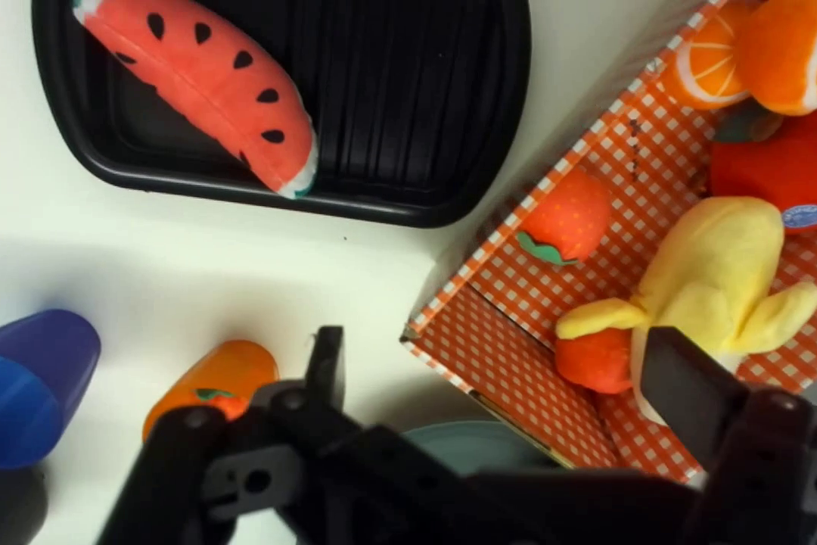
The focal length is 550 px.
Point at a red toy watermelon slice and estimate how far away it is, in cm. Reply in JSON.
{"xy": [222, 98], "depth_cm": 27.9}
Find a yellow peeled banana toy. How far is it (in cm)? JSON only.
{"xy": [723, 249], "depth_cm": 26.9}
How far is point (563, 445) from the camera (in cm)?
30.2
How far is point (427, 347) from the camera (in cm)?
27.9
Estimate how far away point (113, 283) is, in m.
0.366
